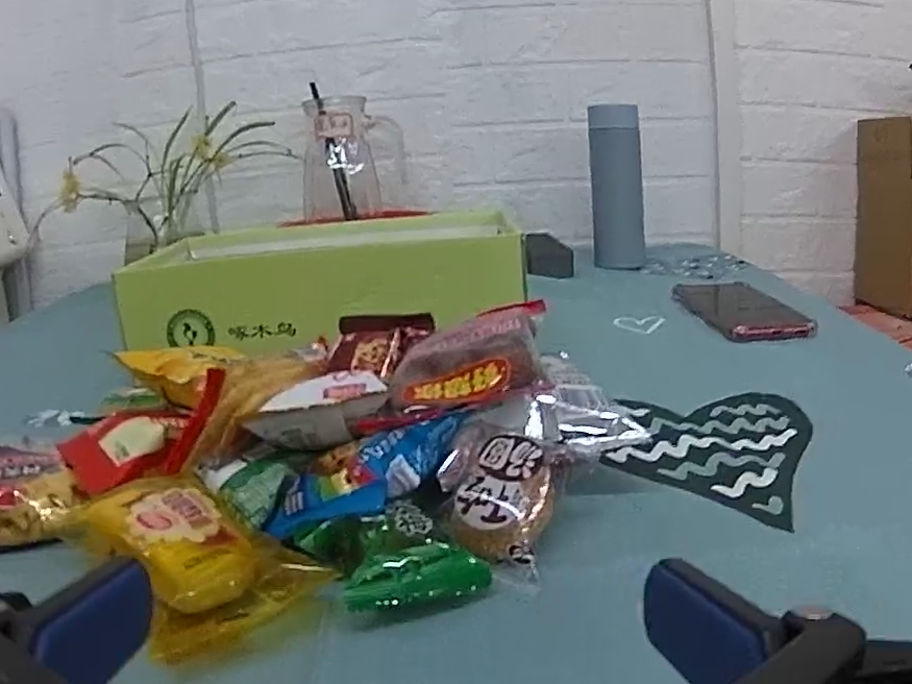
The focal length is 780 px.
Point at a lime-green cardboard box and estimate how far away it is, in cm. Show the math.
Position in the image: (248, 288)
Endpoints: (118, 307), (522, 259)
Apparent size = √((522 - 118)² + (307 - 259)²) = 407 px
True size ≈ 27.9 cm
Depth = focal length × true size / apparent size = 780 × 27.9 / 407 = 53.5 cm
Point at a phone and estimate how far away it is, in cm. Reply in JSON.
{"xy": [746, 316], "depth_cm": 58.7}
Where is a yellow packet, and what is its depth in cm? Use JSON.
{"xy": [173, 372], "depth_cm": 39.6}
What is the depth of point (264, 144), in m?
0.974
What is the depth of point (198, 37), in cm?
93.4
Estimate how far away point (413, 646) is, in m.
0.254
